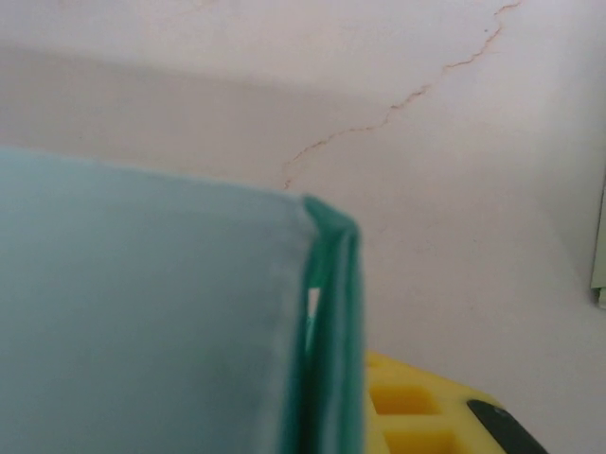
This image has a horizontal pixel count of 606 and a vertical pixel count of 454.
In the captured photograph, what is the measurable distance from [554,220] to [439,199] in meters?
0.041

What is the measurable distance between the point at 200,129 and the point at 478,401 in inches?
4.67

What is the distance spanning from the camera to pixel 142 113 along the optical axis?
5.38 inches

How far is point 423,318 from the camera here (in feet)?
0.395

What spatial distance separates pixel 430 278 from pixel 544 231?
45 mm

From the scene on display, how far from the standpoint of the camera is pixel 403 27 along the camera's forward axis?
148 millimetres

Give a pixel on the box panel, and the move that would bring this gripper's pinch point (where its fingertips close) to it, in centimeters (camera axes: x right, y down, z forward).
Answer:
(142, 303), offset (-4.8, -1.1, 1.5)

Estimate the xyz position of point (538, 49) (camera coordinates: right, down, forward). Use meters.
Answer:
(0.095, -0.071, 0.147)

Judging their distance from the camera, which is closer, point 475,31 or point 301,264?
point 301,264

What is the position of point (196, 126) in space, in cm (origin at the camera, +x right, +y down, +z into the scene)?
(-3.8, -3.7, 13.6)

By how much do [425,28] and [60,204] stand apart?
15.1 cm

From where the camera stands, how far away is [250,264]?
4.52 inches

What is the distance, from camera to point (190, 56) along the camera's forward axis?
0.143 meters

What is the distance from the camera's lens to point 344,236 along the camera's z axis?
0.126m

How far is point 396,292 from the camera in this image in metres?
0.122

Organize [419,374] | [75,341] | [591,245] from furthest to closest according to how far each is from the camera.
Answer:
[591,245] → [75,341] → [419,374]

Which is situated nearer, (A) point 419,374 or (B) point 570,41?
(A) point 419,374

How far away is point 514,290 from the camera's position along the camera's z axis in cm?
12.3
